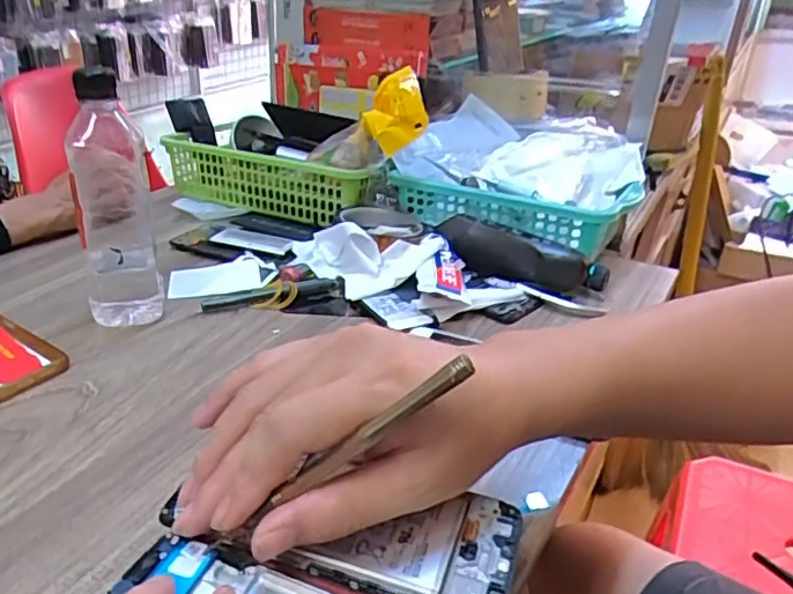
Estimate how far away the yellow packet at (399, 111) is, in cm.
60.6
